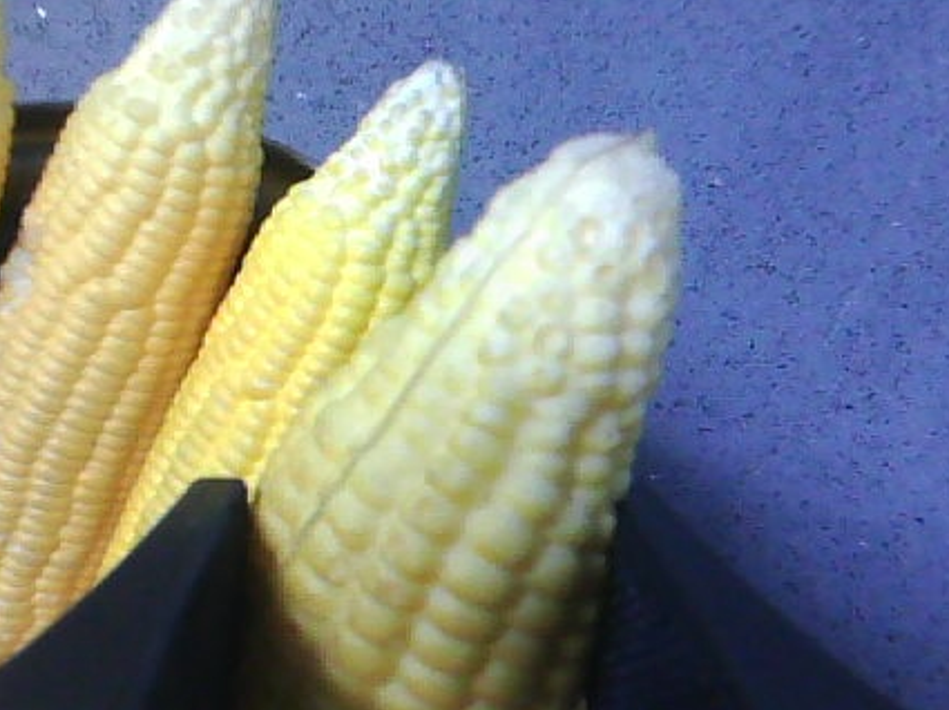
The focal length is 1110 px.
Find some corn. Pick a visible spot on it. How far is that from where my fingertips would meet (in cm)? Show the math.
Where the fingertips would meet: at (425, 561), depth ≈ 12.0 cm
Corn: at (447, 476), depth ≈ 9.7 cm
Ahead = object depth − fingertip depth = 9.7 − 12.0 = -2.3 cm
Right of the fingertips ≈ 0.2 cm
Down from the fingertips ≈ -1.3 cm
Distance = √(ahead² + right² + down²) = √((-2.3)² + 0.2² + (-1.3)²) = 2.6 cm
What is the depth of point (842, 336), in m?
0.38
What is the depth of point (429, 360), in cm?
9.9
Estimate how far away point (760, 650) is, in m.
0.08
